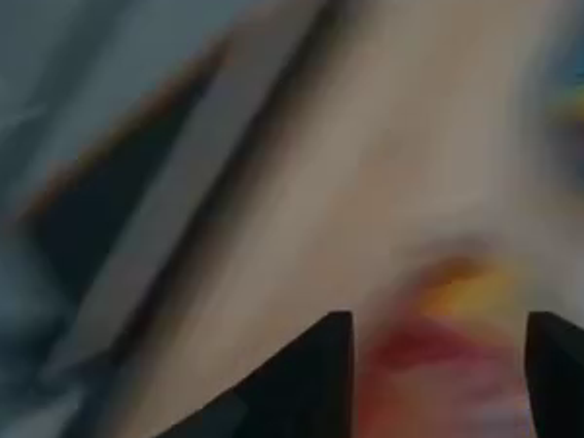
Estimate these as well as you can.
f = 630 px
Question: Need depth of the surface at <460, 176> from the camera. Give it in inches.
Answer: 12.2 in

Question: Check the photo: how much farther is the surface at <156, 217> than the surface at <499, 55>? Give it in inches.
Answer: 1.9 in

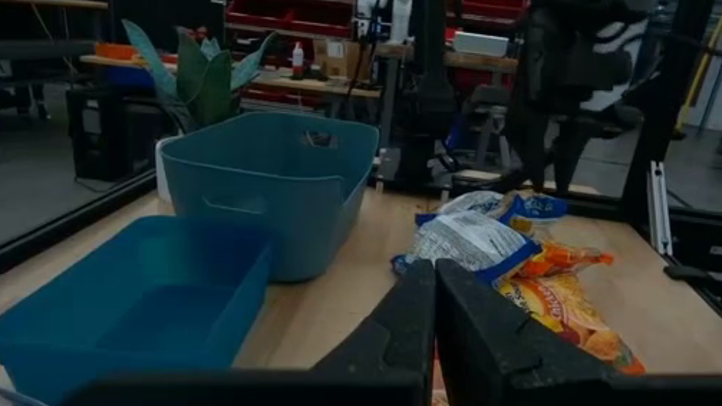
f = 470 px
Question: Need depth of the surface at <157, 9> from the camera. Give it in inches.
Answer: 142.0 in

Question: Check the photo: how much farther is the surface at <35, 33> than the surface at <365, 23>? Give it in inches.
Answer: 38.9 in

